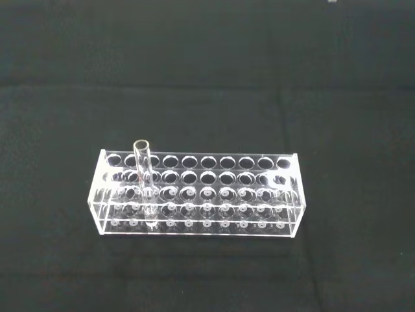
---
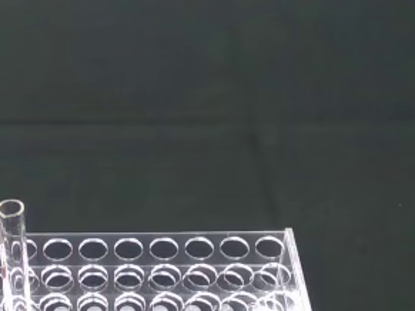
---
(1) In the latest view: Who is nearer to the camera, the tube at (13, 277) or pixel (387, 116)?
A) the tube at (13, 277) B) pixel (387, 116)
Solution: A
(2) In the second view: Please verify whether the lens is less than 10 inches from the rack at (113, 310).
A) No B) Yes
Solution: A
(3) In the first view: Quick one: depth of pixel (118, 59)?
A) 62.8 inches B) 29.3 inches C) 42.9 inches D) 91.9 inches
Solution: B
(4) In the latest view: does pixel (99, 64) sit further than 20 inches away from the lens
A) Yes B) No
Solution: A
